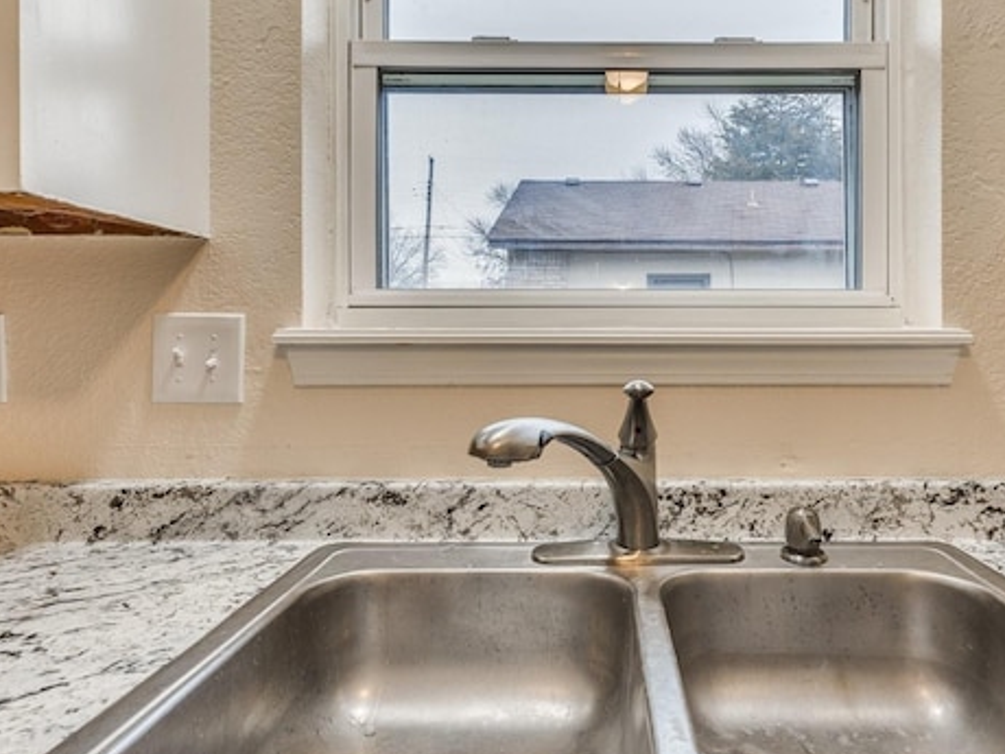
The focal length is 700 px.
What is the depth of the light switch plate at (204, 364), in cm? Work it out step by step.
Endpoints: (152, 357), (244, 357)
Physical size ≈ 12.6 cm
Size in pixels = 244 - 152 = 92 px
Distance from the camera = focal length × physical size / size in pixels = 700 × 12.6 / 92 = 95.9 cm
